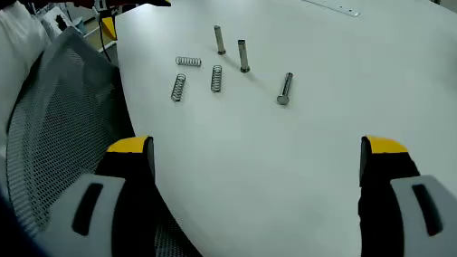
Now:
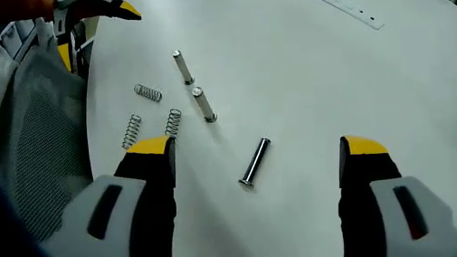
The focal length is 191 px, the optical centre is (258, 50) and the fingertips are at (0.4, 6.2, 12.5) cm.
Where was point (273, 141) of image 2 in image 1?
[296, 78]
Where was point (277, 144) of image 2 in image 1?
[298, 81]
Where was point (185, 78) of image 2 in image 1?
[219, 49]
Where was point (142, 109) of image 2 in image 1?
[185, 73]
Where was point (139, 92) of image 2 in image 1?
[180, 63]
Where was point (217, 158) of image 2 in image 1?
[256, 91]
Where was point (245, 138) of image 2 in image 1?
[274, 77]
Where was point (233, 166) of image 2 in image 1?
[268, 94]
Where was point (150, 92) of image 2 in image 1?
[191, 60]
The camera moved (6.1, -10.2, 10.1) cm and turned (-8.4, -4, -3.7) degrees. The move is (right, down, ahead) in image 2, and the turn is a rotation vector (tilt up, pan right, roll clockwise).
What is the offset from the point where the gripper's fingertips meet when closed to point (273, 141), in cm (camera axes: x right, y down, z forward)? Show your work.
Same point in image 1: (296, 78)
Lens distortion: too large to triangulate
Depth by eye ≈ 20.2 cm
Right of the camera ≈ 1.7 cm
Down from the camera ≈ 10.5 cm
From the fingertips = (right, down, depth) − fingertips = (1.7, 10.5, 20.2) − (0.4, 6.2, 12.5) = (1.3, 4.3, 7.7) cm
Is that point where the fingertips would close? no
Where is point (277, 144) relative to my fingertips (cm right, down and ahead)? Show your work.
Same point in image 1: (298, 81)
Lens distortion: too large to triangulate
Depth by eye ≈ 19.9 cm
Right of the camera ≈ 2.1 cm
Down from the camera ≈ 10.7 cm
From the fingertips = (right, down, depth) − fingertips = (2.1, 10.7, 19.9) − (0.4, 6.2, 12.5) = (1.7, 4.5, 7.4) cm
Is that point where the fingertips would close? no
